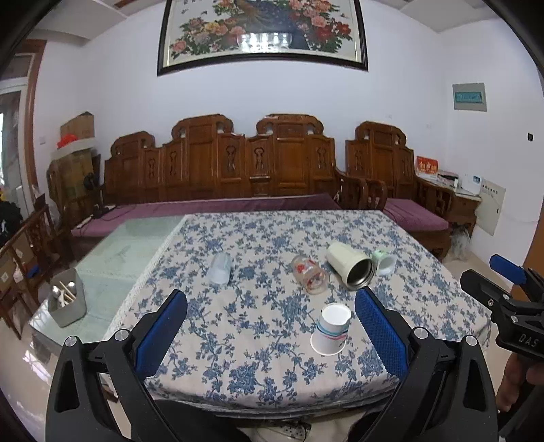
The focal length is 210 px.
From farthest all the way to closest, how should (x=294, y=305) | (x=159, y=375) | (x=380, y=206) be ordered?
(x=380, y=206) > (x=294, y=305) > (x=159, y=375)

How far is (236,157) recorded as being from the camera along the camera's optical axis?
60.85 inches

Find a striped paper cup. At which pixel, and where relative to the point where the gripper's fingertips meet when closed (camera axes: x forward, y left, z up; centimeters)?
[330,329], offset (17.7, -9.8, -12.9)

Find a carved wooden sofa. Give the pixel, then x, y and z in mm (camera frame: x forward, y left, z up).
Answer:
[220, 169], at (1563, 404, 485)

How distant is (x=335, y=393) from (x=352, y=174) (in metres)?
1.614

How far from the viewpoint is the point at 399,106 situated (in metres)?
1.395

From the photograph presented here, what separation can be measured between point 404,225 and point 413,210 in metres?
0.341

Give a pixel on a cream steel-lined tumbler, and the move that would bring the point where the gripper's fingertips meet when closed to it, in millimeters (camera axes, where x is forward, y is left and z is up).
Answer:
(350,266), offset (331, -186, -48)

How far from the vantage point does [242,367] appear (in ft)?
1.028

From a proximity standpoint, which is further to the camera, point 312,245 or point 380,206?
point 380,206

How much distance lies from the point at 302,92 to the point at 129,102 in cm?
157.6

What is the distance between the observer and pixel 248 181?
1573mm

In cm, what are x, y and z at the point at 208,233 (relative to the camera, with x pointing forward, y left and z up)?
(79.2, 24.5, -0.9)

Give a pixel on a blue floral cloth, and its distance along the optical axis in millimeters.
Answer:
(258, 360), 328 millimeters

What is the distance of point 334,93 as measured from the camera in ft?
4.569

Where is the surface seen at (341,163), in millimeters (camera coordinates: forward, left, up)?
(1631, -593, 571)

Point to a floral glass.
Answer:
[308,275]

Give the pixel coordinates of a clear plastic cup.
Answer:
(220, 269)

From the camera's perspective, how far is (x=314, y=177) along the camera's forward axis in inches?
62.34

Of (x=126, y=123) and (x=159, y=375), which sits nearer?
(x=159, y=375)

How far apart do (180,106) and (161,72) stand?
0.423 meters

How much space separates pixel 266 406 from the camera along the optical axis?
0.265m

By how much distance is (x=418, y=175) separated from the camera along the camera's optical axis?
1525 mm
